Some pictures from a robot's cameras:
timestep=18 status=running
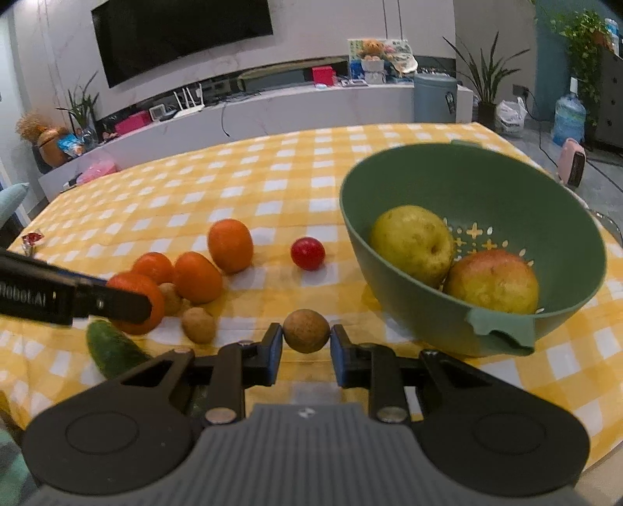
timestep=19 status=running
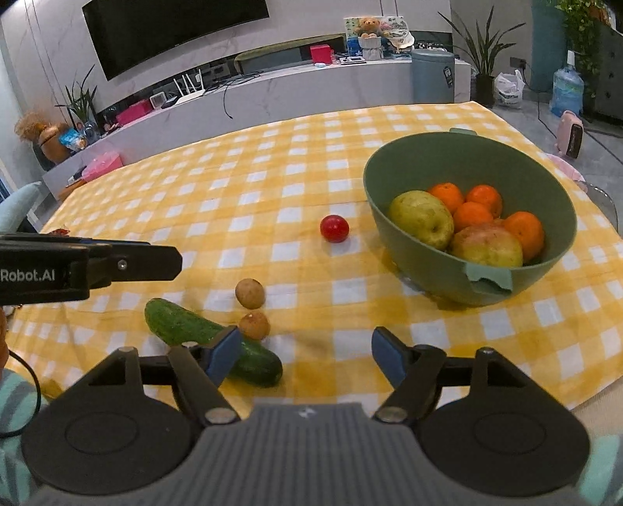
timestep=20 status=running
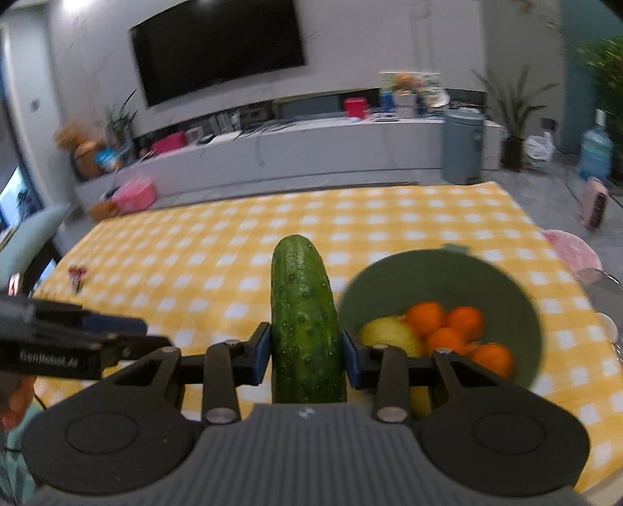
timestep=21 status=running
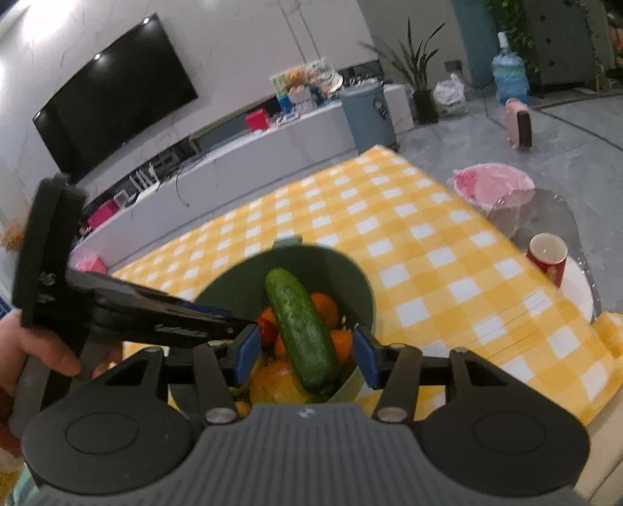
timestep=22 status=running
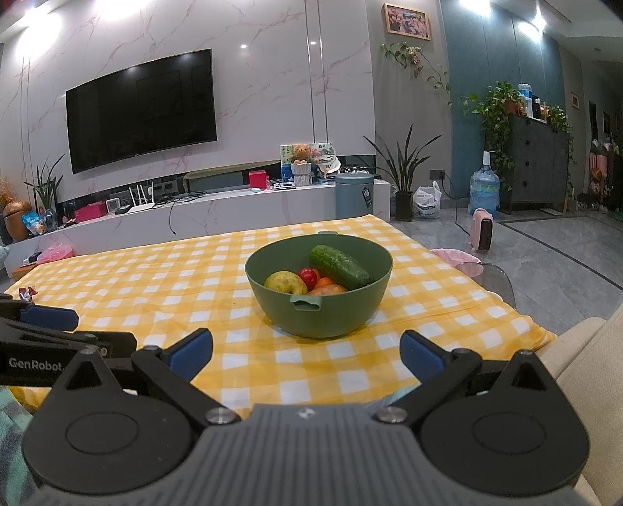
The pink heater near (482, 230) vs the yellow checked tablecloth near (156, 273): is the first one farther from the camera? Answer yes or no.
yes
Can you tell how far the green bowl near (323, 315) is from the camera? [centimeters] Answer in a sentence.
It's roughly 31.9 centimetres from the lens.
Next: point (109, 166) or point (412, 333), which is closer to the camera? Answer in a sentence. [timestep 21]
That's point (412, 333).
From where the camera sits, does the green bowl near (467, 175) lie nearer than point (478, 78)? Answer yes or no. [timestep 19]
yes
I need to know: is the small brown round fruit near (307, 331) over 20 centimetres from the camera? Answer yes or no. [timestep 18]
no
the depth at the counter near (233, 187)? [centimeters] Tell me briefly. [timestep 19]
About 42.9 centimetres from the camera.
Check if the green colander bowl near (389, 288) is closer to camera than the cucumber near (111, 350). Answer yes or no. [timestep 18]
yes
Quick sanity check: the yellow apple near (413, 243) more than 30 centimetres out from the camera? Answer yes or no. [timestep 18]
no
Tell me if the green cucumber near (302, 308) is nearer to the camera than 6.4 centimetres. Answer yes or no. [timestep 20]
no
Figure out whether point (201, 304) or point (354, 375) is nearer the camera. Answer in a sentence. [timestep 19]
Point (354, 375) is the nearer one.
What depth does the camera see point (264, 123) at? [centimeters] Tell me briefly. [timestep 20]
Around 188.7 centimetres.
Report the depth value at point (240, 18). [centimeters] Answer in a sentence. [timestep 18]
That's 127.2 centimetres.
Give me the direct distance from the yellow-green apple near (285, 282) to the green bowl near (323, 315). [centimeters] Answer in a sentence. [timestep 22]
I'd say 8.2 centimetres.
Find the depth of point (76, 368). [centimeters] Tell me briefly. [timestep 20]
Close to 11.2 centimetres.
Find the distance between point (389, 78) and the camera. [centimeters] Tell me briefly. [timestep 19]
144.8 centimetres from the camera.
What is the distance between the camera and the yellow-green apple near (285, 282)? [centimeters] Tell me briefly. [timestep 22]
37.8 centimetres or so.
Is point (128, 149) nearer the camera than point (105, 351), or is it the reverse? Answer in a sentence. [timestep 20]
Point (105, 351) is closer.
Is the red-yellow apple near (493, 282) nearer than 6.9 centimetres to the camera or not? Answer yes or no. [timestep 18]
no
